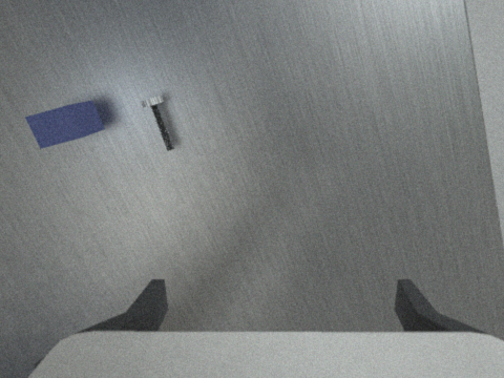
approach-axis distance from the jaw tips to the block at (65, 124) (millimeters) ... 113
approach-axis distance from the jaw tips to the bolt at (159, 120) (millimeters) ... 132
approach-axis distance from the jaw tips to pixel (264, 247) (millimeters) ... 142
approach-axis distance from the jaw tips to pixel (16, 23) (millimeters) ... 143
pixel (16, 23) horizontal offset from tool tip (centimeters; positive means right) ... -17.8
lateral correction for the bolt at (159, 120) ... left
